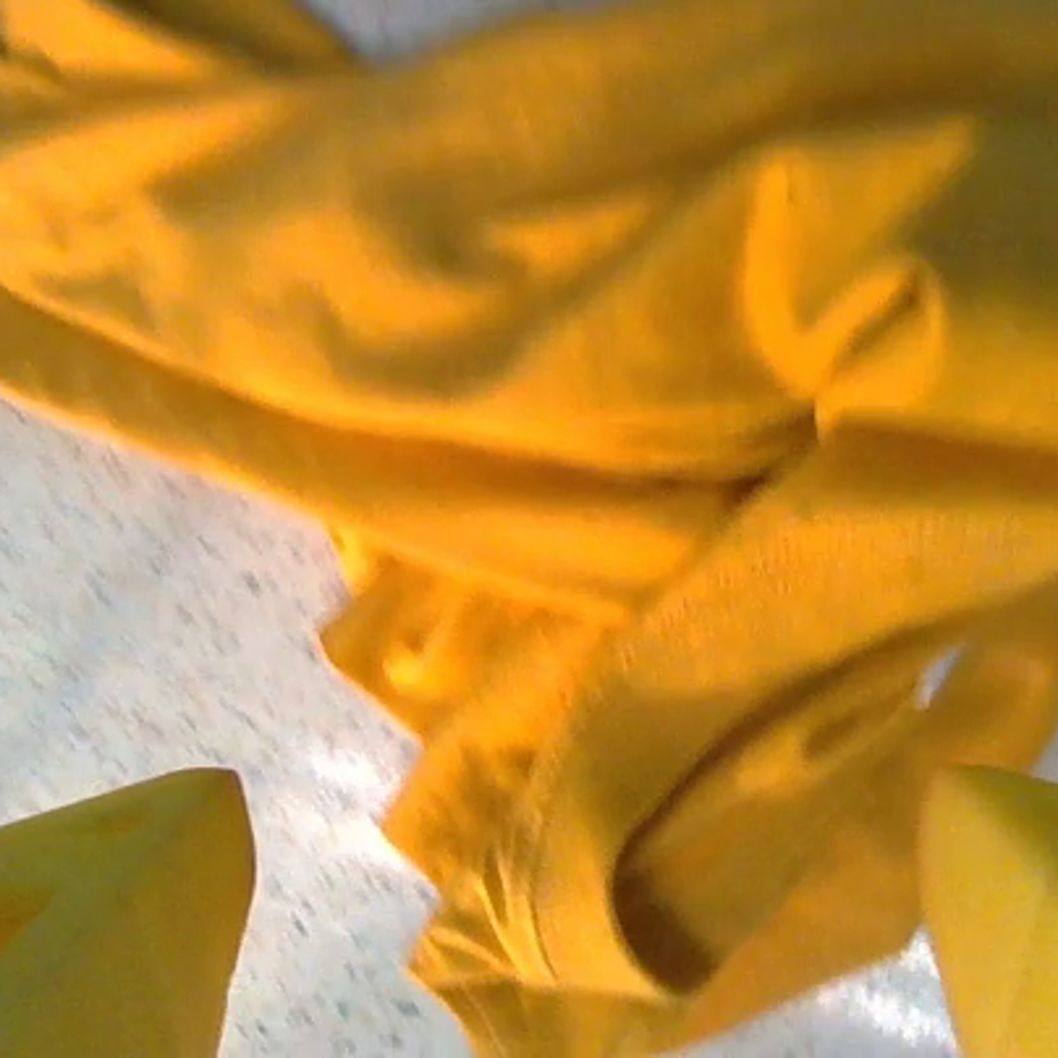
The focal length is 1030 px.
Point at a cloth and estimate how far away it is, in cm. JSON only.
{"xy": [716, 344], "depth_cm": 17.4}
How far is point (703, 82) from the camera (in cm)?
18.5
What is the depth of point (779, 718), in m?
0.18
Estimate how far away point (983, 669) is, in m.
0.19
